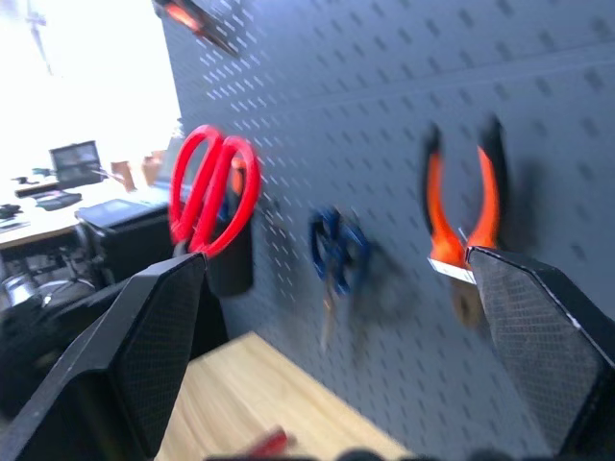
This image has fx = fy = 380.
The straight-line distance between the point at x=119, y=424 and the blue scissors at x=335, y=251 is 29.4 cm.
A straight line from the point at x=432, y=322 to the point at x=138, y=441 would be 29.3 cm long.
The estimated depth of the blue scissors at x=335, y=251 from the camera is 35.2 cm.
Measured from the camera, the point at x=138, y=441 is 6.9 cm away.
